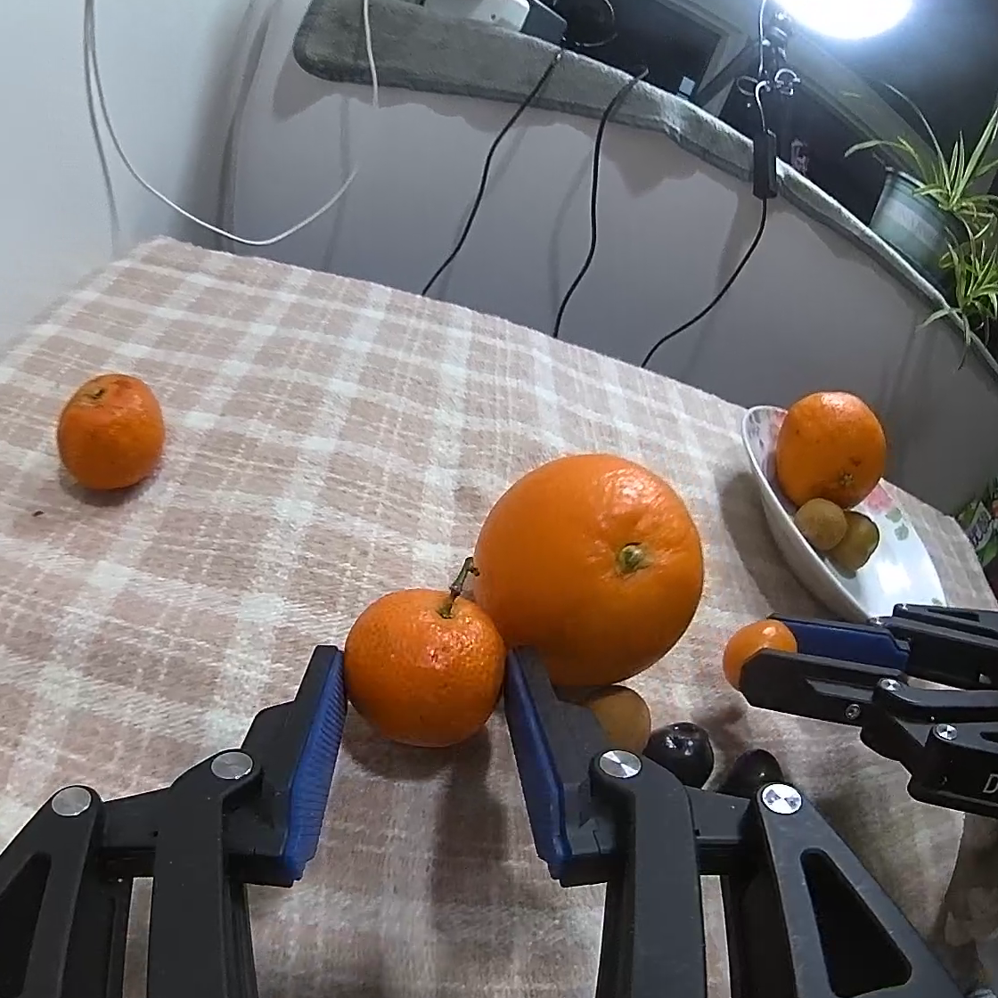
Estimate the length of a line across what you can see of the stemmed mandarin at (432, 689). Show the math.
Actual size ~ 3.7 cm
Endpoints: (397, 591), (453, 745)
Apparent size = sqrt((453 - 397)**2 + (745 - 591)**2) = 164 px
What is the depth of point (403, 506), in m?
0.194
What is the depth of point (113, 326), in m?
0.221
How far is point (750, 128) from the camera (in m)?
0.339
